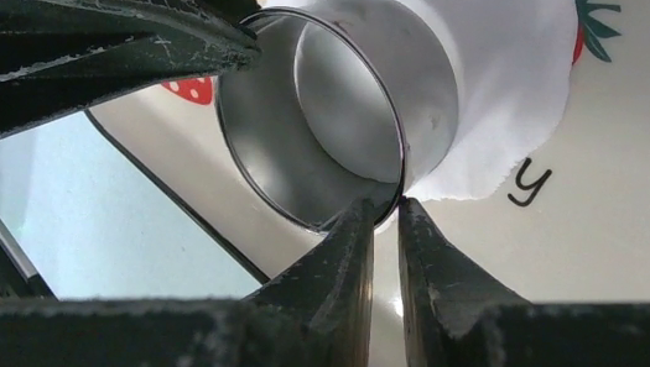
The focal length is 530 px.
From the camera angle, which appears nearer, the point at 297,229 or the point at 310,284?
the point at 310,284

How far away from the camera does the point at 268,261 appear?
24.4 centimetres

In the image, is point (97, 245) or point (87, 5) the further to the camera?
point (97, 245)

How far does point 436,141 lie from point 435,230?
0.045 metres

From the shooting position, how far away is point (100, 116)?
301 millimetres

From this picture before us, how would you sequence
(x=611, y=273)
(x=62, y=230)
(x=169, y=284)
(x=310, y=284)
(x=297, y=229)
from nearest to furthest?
(x=310, y=284) < (x=611, y=273) < (x=297, y=229) < (x=169, y=284) < (x=62, y=230)

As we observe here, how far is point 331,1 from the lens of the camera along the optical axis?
0.156 metres

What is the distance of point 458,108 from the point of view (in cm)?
15.6

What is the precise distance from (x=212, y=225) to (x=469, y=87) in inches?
5.90

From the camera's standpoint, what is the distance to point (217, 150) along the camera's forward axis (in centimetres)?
24.5

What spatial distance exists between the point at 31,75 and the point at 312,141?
0.292 feet

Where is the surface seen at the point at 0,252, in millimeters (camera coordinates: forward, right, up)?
(467, -260, -55)

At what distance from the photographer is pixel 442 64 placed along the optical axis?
0.151 meters

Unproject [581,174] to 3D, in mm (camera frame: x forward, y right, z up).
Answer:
(145, 73, 2)

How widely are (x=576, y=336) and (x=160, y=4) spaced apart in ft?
0.364

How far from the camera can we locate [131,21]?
0.399ft

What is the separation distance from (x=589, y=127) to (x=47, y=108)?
0.468ft

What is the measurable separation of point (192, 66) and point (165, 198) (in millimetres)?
152

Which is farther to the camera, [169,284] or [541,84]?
[169,284]

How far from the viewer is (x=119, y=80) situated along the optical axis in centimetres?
14.7

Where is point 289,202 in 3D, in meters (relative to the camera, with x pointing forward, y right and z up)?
(0.182, -0.011, -0.006)

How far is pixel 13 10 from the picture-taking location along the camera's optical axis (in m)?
0.113

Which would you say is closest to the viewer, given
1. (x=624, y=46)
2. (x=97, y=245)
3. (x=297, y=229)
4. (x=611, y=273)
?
(x=624, y=46)
